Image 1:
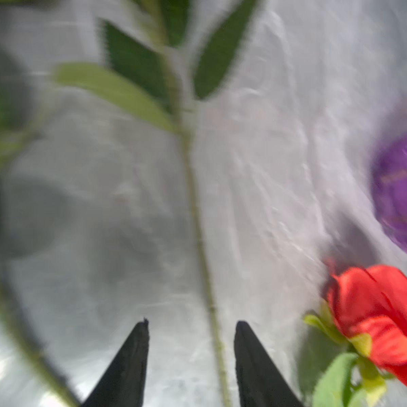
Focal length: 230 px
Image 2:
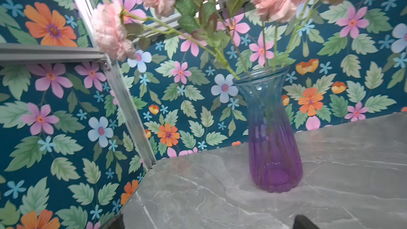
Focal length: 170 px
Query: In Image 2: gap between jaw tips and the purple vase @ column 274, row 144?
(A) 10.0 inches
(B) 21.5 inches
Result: (A)
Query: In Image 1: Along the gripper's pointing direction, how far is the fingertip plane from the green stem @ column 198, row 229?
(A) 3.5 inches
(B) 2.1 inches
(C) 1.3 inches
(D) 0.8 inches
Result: (B)
